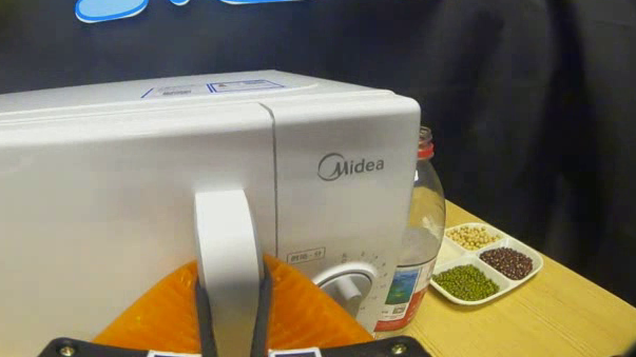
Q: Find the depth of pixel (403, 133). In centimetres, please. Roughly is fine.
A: Around 15 centimetres.
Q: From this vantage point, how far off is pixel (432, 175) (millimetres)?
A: Around 223 millimetres.
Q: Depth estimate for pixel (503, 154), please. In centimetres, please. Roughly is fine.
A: Around 62 centimetres.
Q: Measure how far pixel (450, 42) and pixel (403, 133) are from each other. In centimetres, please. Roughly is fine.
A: Around 49 centimetres.
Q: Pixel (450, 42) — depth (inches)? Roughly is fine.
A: Around 21 inches.
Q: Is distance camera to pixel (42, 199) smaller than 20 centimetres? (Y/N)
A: Y.
